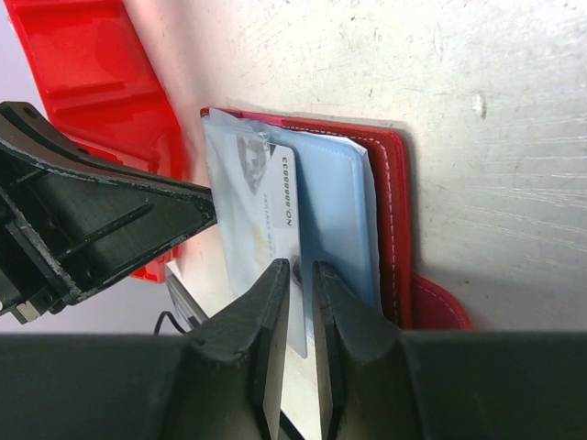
am i right that the spot at (50, 148) is further from camera than the spot at (440, 125)
Answer yes or no.
Yes.
what is distance between the spot at (20, 309) and the spot at (69, 38)
[cm]
Roughly 20.7 cm.
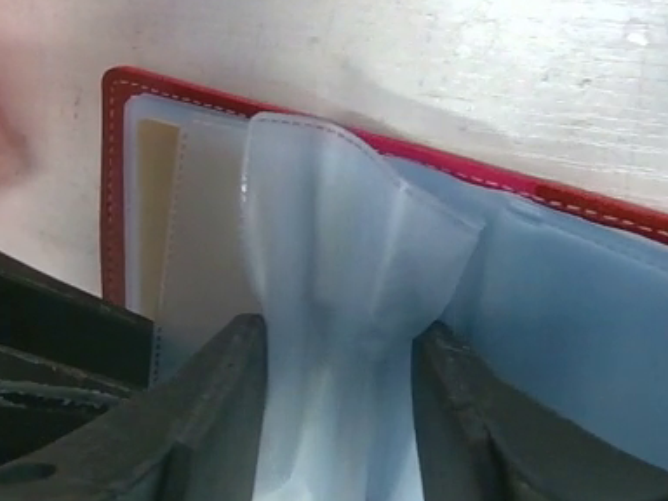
am i right that the spot at (33, 467) is further from camera than the spot at (89, 193)
Answer yes or no.
No.
what is distance between the spot at (580, 96) and the spot at (453, 411)
[cm]
Roughly 5.9 cm.
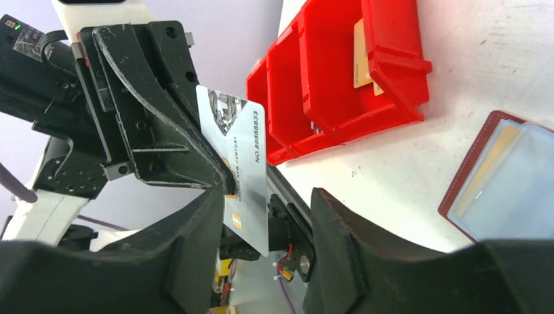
am i right that the spot at (70, 278) is further from camera than the spot at (455, 147)
Answer yes or no.
No.
what is distance between the spot at (255, 71) and the spot at (455, 147)
[cm]
Roughly 37.2 cm.
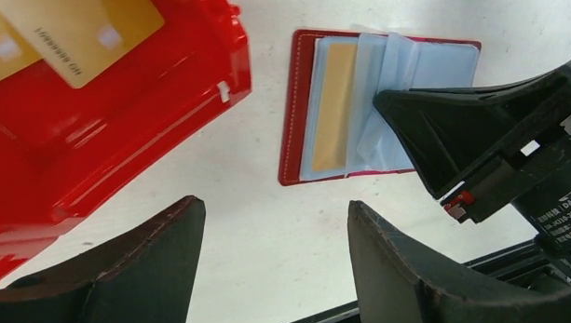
am i right that the spot at (156, 316) is further from camera than the spot at (77, 19)
Answer yes or no.
No.
what is distance between the spot at (567, 318) and the spot at (9, 256)
[cm]
Roughly 20.7 cm.
